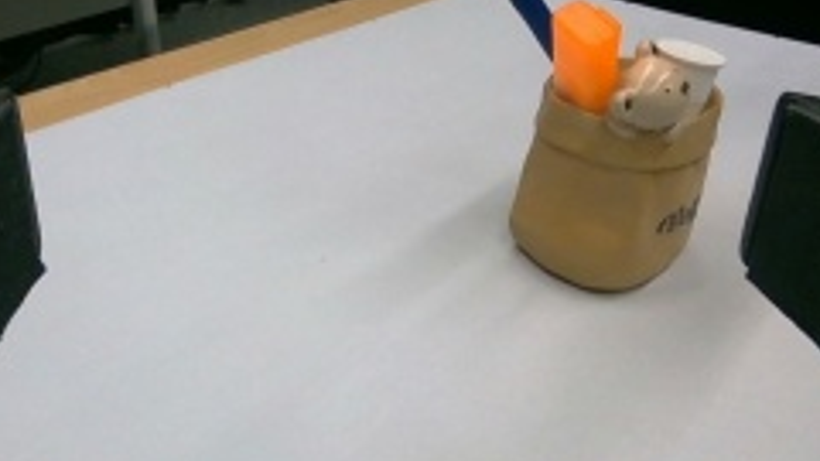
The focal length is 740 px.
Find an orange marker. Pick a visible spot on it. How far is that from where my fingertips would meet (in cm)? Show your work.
Where the fingertips would meet: pixel (400, 167), depth ≈ 11.2 cm
Orange marker: pixel (582, 25), depth ≈ 27.3 cm
Ahead = object depth - fingertip depth = 27.3 - 11.2 = 16.1 cm
Right of the fingertips ≈ 8.1 cm
Down from the fingertips ≈ -5.0 cm
Total distance = √(ahead² + right² + down²) = √(16.1² + 8.1² + (-5.0)²) = 18.7 cm
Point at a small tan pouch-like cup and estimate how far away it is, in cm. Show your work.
Location: (609, 192)
Edge pixels: (528, 157), (697, 201)
Apparent size = √((697 - 528)² + (201 - 157)²) = 175 px
Real size ≈ 7.0 cm
Distance = focal length × real size / apparent size = 740 × 7.0 / 175 = 29.6 cm
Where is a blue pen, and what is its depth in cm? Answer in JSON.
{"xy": [534, 8], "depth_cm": 31.3}
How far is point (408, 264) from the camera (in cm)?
33.5
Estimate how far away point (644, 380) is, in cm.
27.4
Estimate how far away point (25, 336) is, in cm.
29.5
